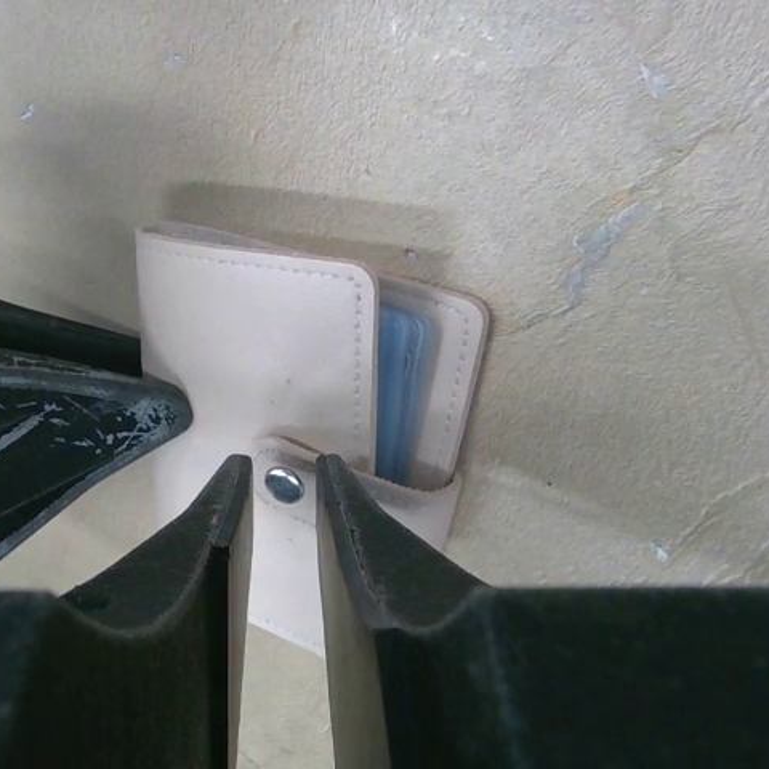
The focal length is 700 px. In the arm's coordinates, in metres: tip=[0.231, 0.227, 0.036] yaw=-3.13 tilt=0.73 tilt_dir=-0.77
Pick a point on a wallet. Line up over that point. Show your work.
Wallet: pixel (318, 351)
Spot straight below the gripper: (305, 450)
Gap right in the image ~ 0.002 m
Gap up in the image ~ 0.024 m
Image right, in the arm's axes = (cos(yaw), sin(yaw)) = (cos(-3.13), sin(-3.13)) = (-1.000, -0.012)
Image up, in the arm's axes = (-sin(yaw), cos(yaw)) = (0.012, -1.000)
Move = gap right * image right + gap up * image up = 0.002 * (-1.000, -0.012) + 0.024 * (0.012, -1.000) = (-0.002, -0.024) m
New position = tip + move = (0.231, 0.227) + (-0.002, -0.024) = (0.229, 0.203) m
Length of the move = sqrt((-0.002)**2 + (-0.024)**2) = 0.024 m
Lined up to begin with (within 0.02 m)? 0.024 >= 0.02, so no
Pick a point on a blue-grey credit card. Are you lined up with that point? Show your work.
Blue-grey credit card: pixel (406, 337)
Spot straight below the gripper: (305, 450)
Gap right in the image ~ 0.017 m
Gap up in the image ~ 0.027 m
Image right, in the arm's axes = (cos(yaw), sin(yaw)) = (cos(-3.13), sin(-3.13)) = (-1.000, -0.012)
Image up, in the arm's axes = (-sin(yaw), cos(yaw)) = (0.012, -1.000)
Move = gap right * image right + gap up * image up = 0.017 * (-1.000, -0.012) + 0.027 * (0.012, -1.000) = (-0.017, -0.027) m
New position = tip + move = (0.231, 0.227) + (-0.017, -0.027) = (0.214, 0.200) m
Length of the move = sqrt((-0.017)**2 + (-0.027)**2) = 0.032 m
Lined up (within 0.02 m)? 0.032 >= 0.02, so no
